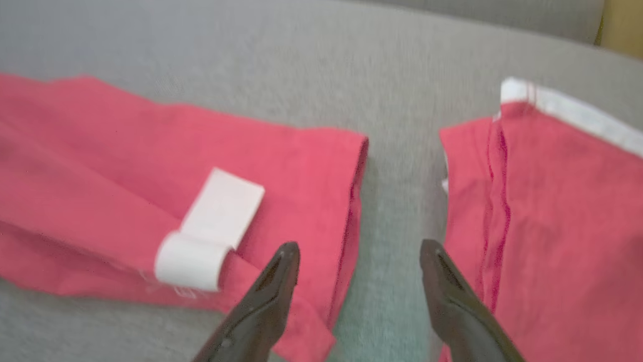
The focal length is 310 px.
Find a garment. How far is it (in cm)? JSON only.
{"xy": [86, 161], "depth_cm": 15.6}
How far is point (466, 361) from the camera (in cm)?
7.2
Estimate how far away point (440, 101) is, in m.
0.211
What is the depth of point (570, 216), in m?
0.134
